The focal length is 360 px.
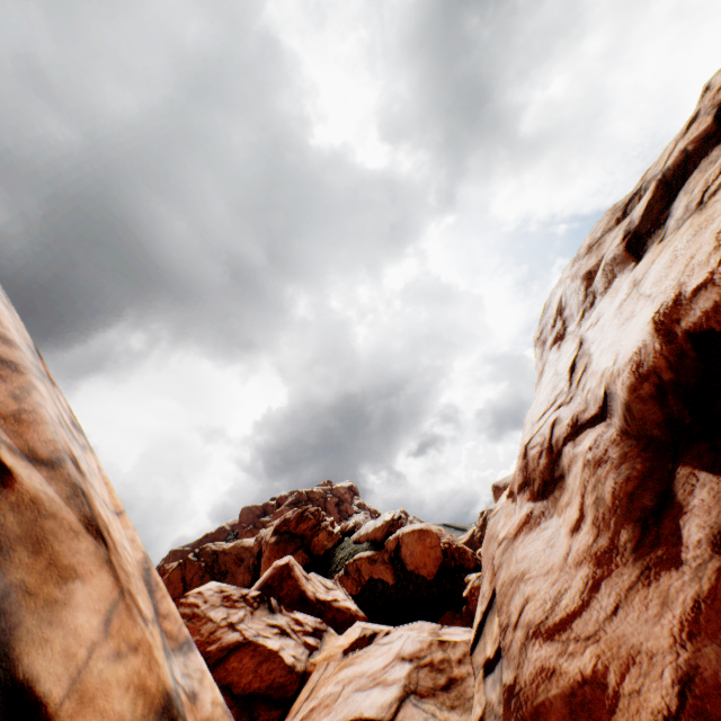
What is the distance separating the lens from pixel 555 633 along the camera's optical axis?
16.1ft

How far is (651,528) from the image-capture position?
15.1 ft

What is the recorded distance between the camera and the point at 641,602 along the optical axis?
13.8 feet

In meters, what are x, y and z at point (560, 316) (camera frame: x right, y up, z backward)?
(7.16, 1.59, -12.91)

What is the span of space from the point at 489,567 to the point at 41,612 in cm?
978

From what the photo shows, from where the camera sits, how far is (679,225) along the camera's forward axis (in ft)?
23.5

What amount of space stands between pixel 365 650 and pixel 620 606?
32.9ft

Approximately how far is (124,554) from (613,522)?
693cm

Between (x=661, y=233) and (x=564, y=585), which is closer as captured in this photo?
(x=564, y=585)

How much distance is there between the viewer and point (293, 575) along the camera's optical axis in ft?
66.6

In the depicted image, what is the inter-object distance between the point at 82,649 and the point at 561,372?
1065 centimetres

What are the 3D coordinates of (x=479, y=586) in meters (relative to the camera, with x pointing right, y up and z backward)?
(10.56, -20.07, -32.03)

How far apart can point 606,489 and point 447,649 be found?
7618mm

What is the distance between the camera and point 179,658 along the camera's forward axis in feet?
17.2

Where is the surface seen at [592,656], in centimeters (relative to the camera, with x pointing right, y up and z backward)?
(274, -351, -427)

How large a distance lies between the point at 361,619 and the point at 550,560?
18.1 meters

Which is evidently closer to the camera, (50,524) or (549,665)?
(50,524)

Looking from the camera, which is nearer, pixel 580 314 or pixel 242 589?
pixel 580 314

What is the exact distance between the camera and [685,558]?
13.3ft

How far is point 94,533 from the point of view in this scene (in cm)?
423

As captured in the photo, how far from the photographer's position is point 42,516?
11.6ft

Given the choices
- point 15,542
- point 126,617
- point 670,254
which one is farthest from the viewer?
point 670,254

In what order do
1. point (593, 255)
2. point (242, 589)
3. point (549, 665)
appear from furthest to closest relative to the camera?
point (242, 589)
point (593, 255)
point (549, 665)
